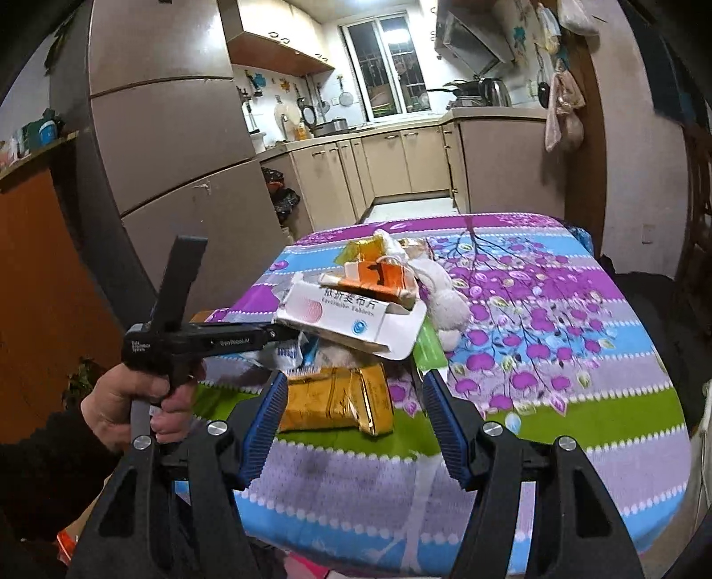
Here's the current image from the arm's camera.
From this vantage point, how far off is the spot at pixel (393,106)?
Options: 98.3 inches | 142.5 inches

98.3 inches

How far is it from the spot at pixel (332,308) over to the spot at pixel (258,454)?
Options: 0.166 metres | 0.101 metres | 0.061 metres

0.166 metres

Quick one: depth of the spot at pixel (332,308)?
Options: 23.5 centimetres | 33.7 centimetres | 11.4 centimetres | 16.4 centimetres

23.5 centimetres

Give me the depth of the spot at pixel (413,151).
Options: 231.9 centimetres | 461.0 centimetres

231.9 centimetres

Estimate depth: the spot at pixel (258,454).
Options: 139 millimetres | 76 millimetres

76 millimetres

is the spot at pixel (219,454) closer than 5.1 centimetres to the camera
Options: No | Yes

No

